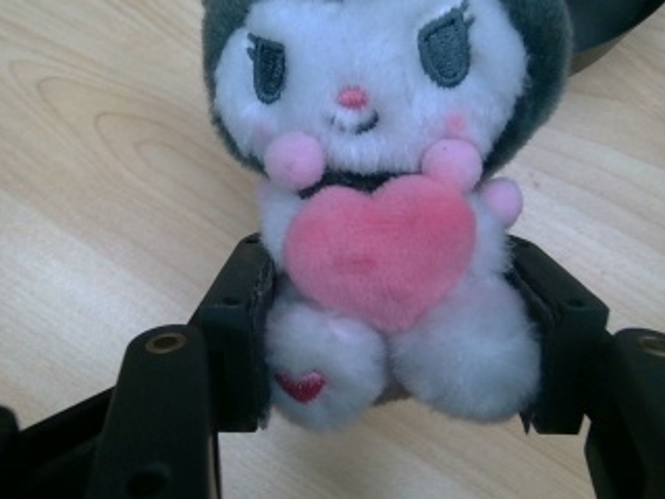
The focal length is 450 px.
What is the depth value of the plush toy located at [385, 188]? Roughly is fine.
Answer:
approx. 6 cm
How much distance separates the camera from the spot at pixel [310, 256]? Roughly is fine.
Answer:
approx. 6 cm
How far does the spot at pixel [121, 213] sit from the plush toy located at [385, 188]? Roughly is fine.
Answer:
approx. 16 cm
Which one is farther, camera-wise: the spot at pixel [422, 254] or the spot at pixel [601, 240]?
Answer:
the spot at pixel [601, 240]
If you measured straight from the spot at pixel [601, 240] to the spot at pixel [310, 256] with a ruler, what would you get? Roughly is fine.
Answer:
approx. 17 cm
